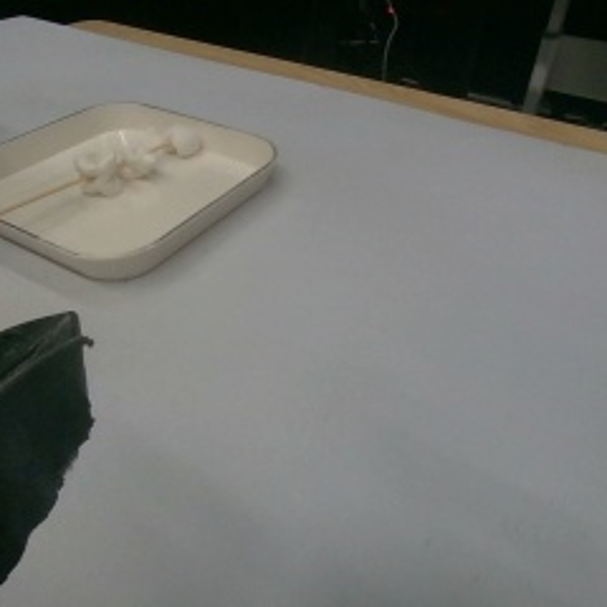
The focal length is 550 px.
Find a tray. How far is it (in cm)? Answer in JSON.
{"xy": [107, 236], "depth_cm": 28.6}
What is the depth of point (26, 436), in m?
0.07
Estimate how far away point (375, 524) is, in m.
0.17
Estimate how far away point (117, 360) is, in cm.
22.3
